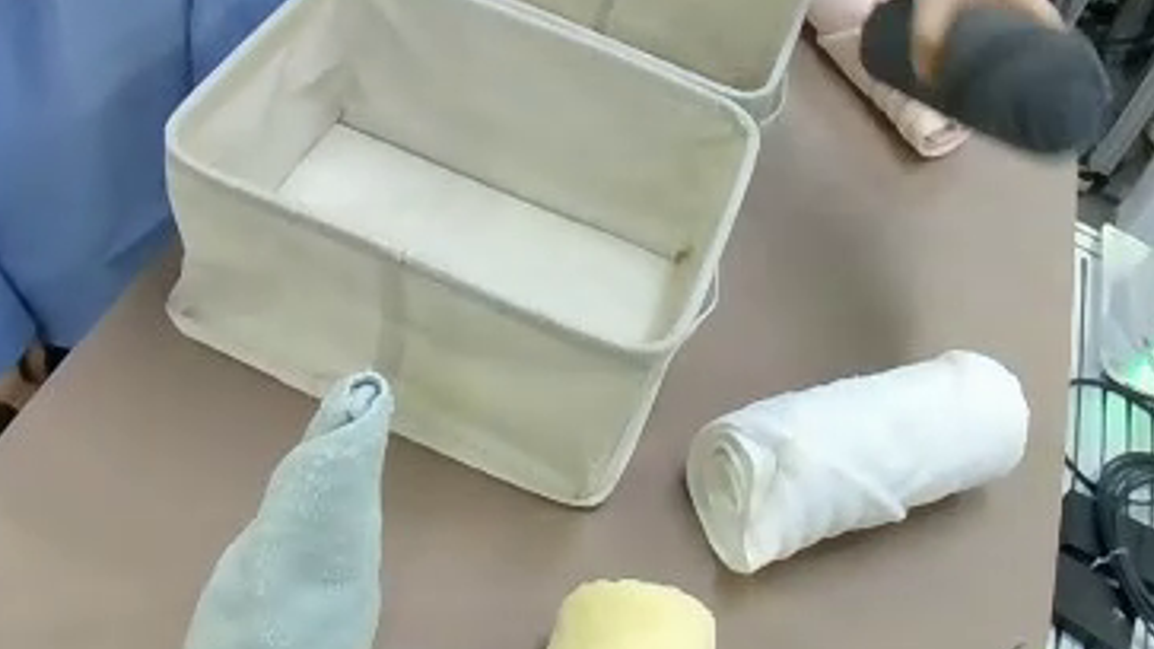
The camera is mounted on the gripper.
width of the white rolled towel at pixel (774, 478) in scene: 8.4 centimeters.
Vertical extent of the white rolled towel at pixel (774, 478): 7.9 centimeters.
